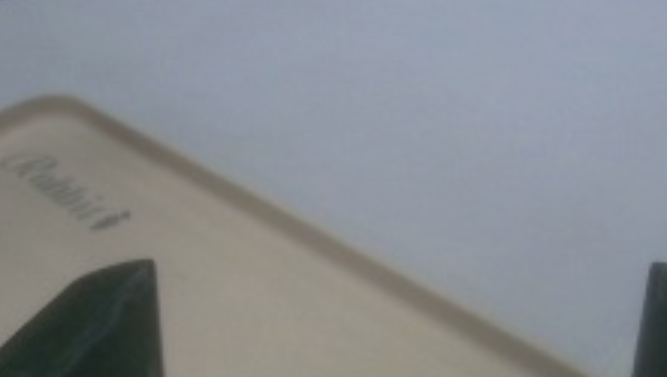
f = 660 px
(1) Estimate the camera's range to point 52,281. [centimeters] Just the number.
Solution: 29.2
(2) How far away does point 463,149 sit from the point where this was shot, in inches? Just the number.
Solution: 13.3
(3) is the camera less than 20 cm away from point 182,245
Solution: No.
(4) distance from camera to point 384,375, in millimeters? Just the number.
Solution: 238
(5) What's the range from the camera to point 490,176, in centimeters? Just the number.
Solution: 32.1
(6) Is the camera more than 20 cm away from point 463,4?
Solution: Yes.
